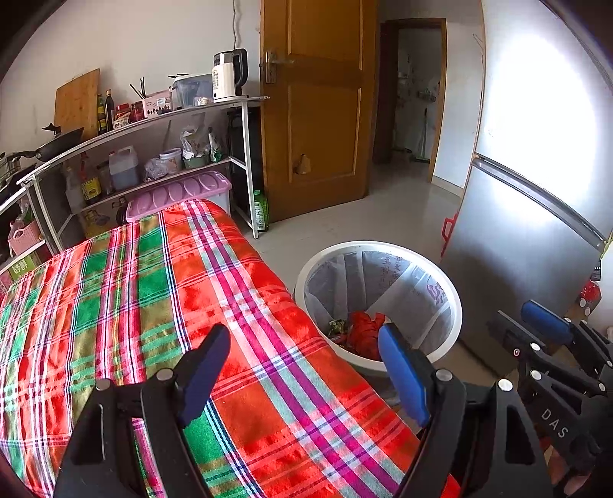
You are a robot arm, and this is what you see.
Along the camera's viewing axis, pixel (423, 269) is 35.9 cm out.
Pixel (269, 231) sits 129.4 cm from the camera.
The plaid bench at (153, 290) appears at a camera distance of 23.8 cm.
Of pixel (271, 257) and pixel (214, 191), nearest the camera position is pixel (214, 191).
